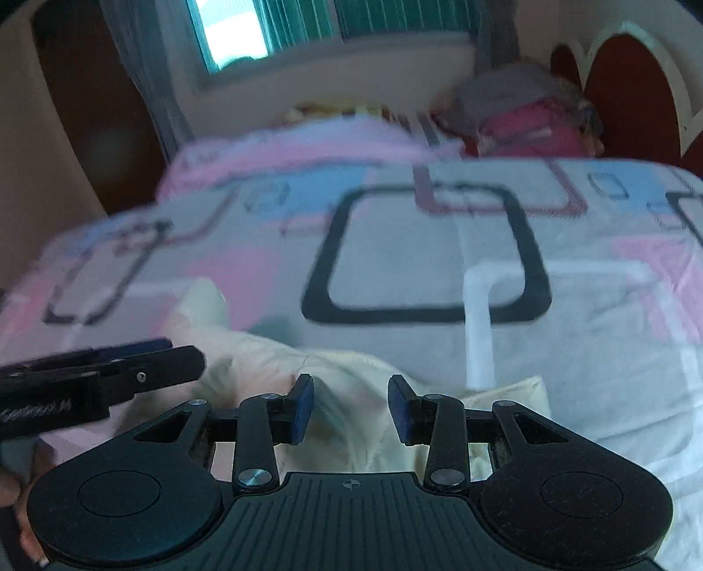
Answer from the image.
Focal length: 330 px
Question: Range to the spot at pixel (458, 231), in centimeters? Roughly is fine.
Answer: 38 cm.

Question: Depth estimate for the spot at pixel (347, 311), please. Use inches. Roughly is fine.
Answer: 12 in.

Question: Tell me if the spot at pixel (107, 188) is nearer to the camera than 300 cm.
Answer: Yes.

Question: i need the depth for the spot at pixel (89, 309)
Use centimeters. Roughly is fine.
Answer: 39 cm.

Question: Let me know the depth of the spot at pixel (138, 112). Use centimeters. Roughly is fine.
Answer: 136 cm.

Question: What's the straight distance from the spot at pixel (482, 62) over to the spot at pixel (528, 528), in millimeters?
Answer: 1879 mm.

